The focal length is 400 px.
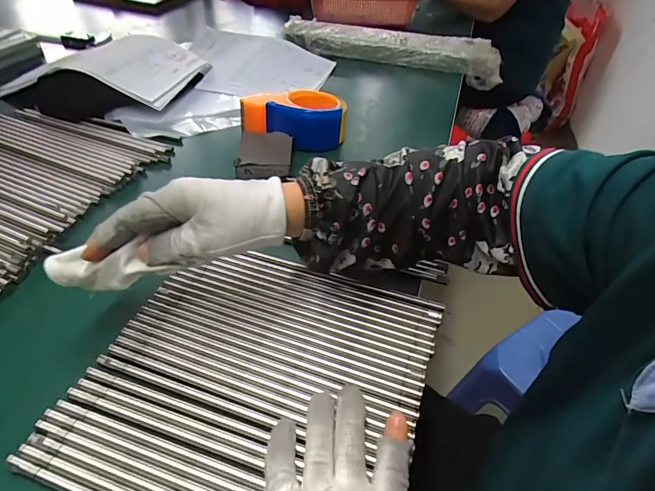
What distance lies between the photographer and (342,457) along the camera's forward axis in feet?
0.834

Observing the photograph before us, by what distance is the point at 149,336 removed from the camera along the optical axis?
0.331 meters

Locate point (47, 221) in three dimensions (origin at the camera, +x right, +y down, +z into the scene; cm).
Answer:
(-28.6, -2.4, 40.8)

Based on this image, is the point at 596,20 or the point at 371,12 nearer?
the point at 371,12

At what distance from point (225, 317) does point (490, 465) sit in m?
0.252

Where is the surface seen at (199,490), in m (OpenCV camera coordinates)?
(-0.081, 0.155, 0.253)

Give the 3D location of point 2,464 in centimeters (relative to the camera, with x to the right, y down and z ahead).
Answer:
(-20.8, 14.0, 25.6)

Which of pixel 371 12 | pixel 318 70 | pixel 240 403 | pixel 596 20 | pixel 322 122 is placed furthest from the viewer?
pixel 596 20

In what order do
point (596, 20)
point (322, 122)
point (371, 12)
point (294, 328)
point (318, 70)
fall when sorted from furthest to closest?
point (596, 20), point (371, 12), point (318, 70), point (322, 122), point (294, 328)

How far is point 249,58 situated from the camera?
80.1 cm

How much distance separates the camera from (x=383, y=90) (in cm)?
76.4

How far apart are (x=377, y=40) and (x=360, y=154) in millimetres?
350

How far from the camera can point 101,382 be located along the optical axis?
0.987 ft

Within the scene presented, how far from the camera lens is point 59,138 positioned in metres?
0.541

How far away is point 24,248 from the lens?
1.239ft

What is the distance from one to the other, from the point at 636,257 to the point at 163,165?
0.497 m

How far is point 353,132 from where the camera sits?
2.005 feet

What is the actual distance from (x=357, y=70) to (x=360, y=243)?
2.047 ft

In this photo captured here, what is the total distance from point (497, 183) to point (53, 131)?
1.877 ft

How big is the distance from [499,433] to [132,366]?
302 mm

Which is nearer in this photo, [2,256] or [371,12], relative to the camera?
[2,256]

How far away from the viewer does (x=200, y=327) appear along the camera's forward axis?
339mm

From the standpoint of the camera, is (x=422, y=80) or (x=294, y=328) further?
(x=422, y=80)
